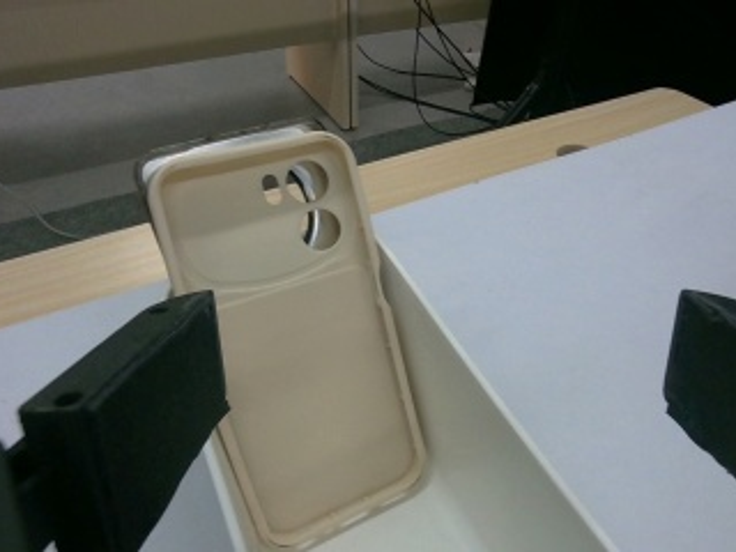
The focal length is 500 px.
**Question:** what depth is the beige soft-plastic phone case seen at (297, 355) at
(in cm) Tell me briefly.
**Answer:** Estimated at 22.0 centimeters.

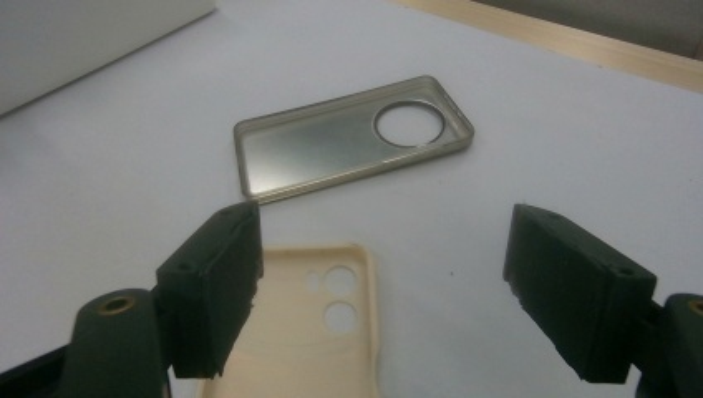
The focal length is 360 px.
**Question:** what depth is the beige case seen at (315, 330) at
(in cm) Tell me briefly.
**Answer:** Estimated at 18.1 centimeters.

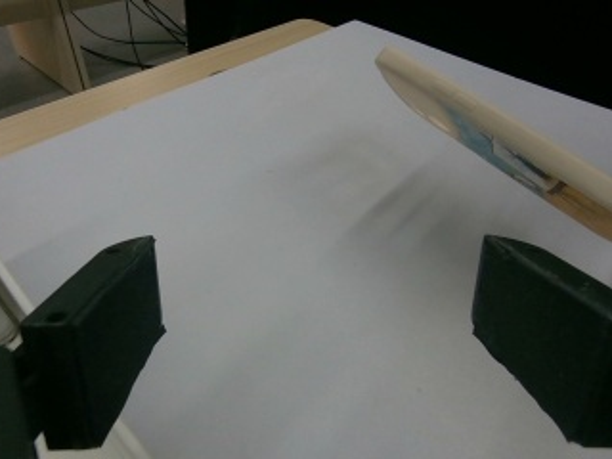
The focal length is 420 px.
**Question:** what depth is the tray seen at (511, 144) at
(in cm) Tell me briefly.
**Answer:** Estimated at 21.4 centimeters.

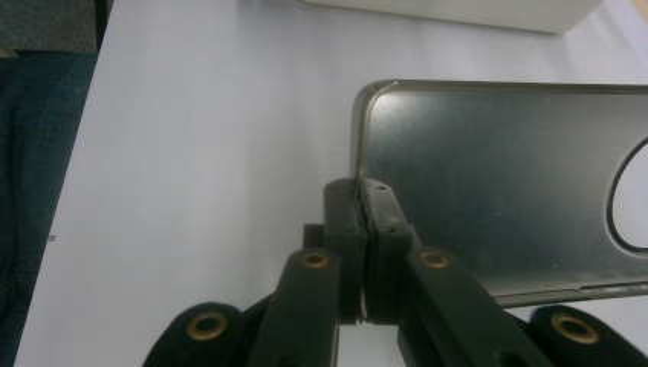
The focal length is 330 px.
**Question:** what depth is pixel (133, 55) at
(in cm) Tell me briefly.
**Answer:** Estimated at 21.0 centimeters.

